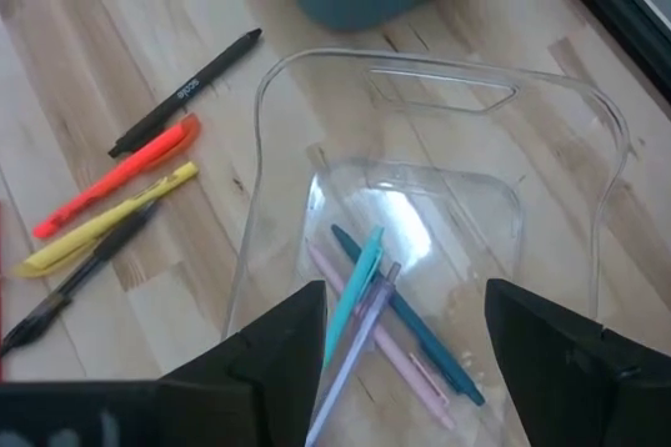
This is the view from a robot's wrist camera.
- Work out how much the end effector should move sideways and vertically to point at the orange pen at pixel <173, 141>. Give it in centimetres.
- Move 15.1 cm to the left and 1.0 cm up to align with the orange pen at pixel <173, 141>.
- how far left-right is the yellow pen at pixel <75, 242> relative to the hand
Give it in centimetres.
- Probably 20.9 cm to the left.
- How far forward of the tool tip is the teal pen at pixel <367, 265>, along the tool axis? Give it in centimetres.
- 13.1 cm forward.
- How far ahead of the fingertips, along the gripper's axis, is the yellow pen at pixel <75, 242>? Give it in centimetres.
- The yellow pen at pixel <75, 242>: 15.5 cm.
- What's the lateral misalignment of the purple pen at pixel <381, 291> relative to the jaws? Give it in centimetres.
- About 0.2 cm to the left.
- The teal pen at pixel <367, 265>, relative to the gripper: left side or right side?
- Left.
- Estimate how much forward motion is left before the fingertips draw even with the orange pen at pixel <173, 141>. Give it in centimetres.
- 19.7 cm.
